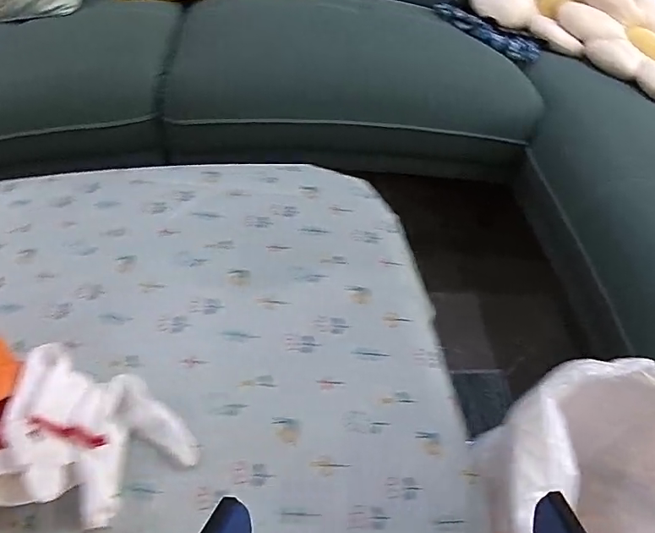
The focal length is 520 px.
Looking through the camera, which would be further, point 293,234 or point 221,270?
point 293,234

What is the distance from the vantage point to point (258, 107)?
0.83 meters

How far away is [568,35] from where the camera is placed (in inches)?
44.81

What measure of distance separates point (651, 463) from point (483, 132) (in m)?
0.68

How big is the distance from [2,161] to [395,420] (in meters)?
0.81

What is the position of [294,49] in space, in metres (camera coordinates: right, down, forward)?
(-0.065, -0.383, 0.862)

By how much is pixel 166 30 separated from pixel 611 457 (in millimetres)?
983

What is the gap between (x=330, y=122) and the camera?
0.86 metres

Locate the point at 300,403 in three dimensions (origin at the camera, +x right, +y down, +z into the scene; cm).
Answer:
(-1.9, 9.1, 34.2)

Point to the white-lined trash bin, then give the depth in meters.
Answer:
[639, 440], 0.403 meters

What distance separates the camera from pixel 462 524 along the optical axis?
0.959ft

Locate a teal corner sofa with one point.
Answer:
(354, 68)

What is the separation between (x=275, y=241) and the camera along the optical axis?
0.45m

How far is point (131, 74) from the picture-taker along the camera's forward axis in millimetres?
792

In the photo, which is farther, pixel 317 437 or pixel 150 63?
pixel 150 63

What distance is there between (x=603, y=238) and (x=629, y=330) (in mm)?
157

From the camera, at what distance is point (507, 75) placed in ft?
3.10

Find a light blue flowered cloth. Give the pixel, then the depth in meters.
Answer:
[302, 337], 0.382 meters

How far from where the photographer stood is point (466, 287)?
107.9cm

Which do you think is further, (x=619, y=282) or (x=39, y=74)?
(x=39, y=74)
